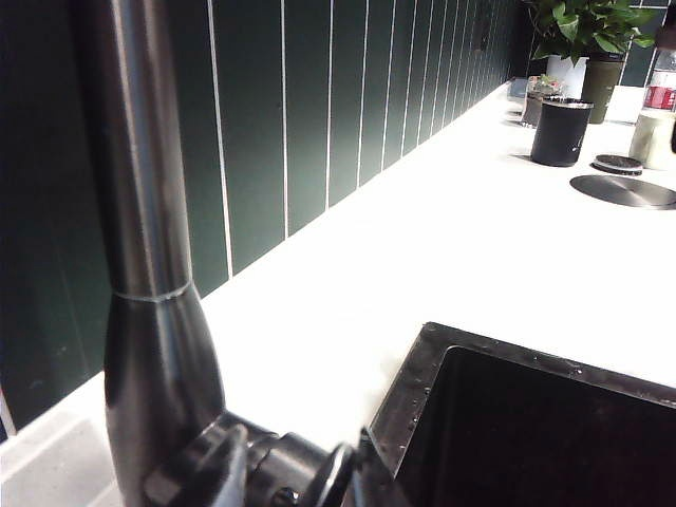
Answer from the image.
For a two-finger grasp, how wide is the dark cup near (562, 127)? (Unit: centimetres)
7.6
